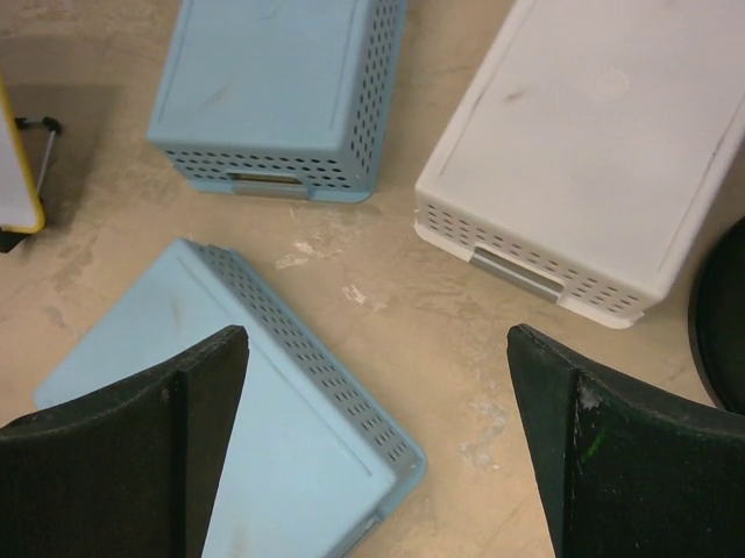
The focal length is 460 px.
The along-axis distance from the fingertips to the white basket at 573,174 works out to 18cm.
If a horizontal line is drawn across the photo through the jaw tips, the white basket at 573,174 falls above it.
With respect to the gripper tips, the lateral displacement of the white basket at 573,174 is 14cm right.
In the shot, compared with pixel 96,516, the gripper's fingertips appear higher.
